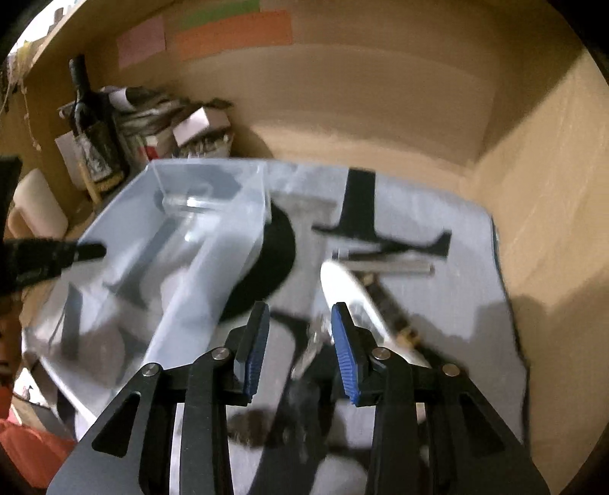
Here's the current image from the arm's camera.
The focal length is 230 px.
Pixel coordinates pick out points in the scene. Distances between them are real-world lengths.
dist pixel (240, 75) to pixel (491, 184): 418 mm
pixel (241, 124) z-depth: 360 mm
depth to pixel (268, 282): 222 mm
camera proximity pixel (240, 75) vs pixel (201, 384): pixel (201, 384)
